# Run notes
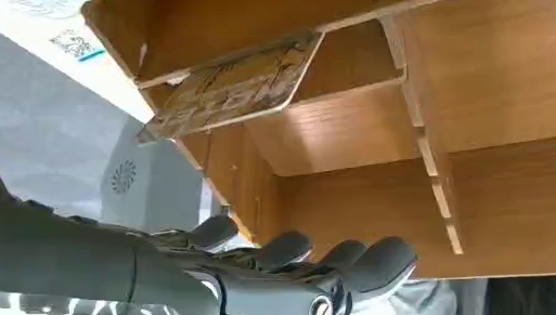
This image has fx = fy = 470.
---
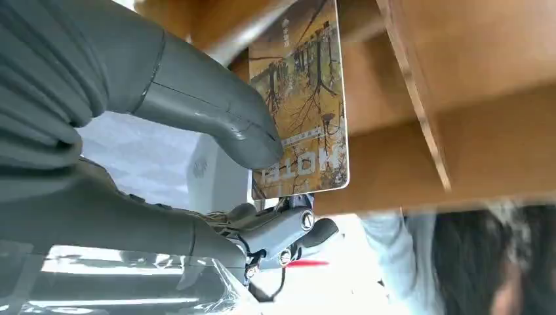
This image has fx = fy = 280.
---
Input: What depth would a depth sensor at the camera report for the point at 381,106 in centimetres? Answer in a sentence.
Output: The z-distance from the camera to the point at 381,106 is 18.2 centimeters.
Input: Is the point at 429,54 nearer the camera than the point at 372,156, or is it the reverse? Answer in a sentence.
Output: Between the point at 372,156 and the point at 429,54, the nearer to the camera turns out to be the point at 429,54.
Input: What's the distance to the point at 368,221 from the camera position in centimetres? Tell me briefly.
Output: The depth at the point at 368,221 is 58.0 centimeters.
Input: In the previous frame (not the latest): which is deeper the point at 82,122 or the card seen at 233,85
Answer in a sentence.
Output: Given the point at 82,122 and the card seen at 233,85, the farther one from the lens is the point at 82,122.
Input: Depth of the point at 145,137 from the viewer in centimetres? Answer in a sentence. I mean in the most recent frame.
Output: The z-distance from the camera to the point at 145,137 is 208.7 centimeters.
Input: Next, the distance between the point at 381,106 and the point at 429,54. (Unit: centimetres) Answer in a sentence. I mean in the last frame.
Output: A straight line from the point at 381,106 to the point at 429,54 would be 4.1 centimeters long.
